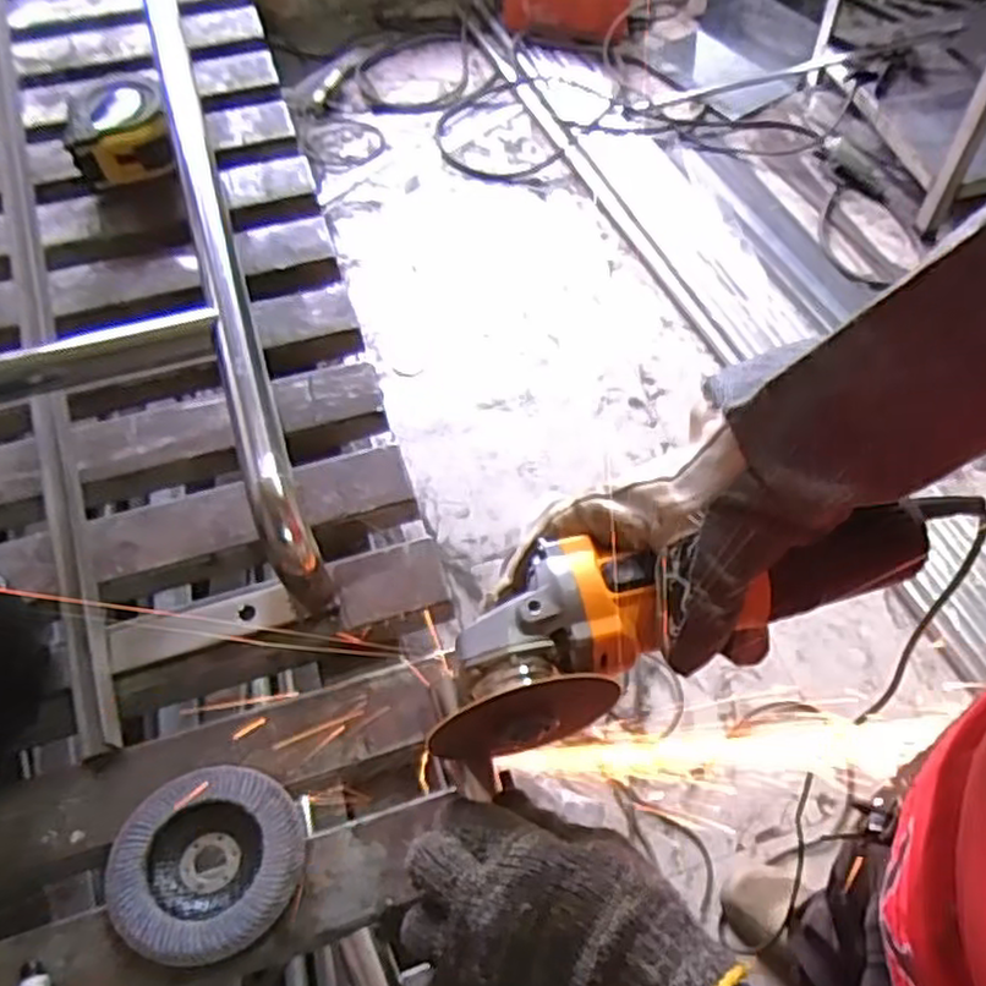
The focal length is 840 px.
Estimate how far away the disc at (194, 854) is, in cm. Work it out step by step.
Edge pixels: (105, 867), (304, 867)
Physical span ≈ 9.7 cm
Span in pixels = 304 − 105 = 199 px
Depth = focal length × physical span / span in pixels = 840 × 9.7 / 199 = 40.9 cm
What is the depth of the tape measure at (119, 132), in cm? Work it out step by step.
Edge pixels: (104, 80), (125, 186)
Physical span ≈ 8.3 cm
Span in pixels = √((125 − 104)² + (186 − 80)²) = 108 px
Depth = focal length × physical span / span in pixels = 840 × 8.3 / 108 = 64.6 cm
